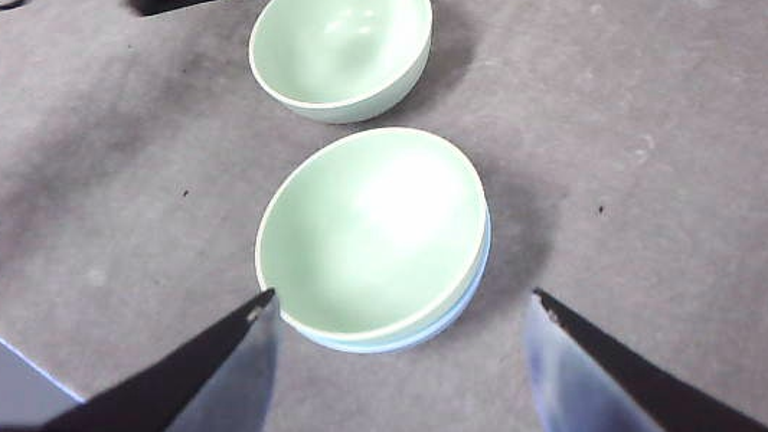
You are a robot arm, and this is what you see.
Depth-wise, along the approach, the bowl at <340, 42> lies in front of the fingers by 16in.
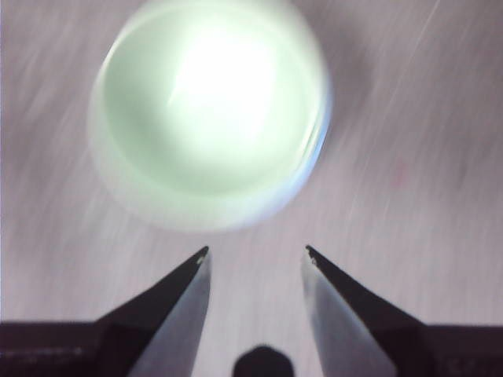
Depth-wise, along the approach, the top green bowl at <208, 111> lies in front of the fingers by 6in.
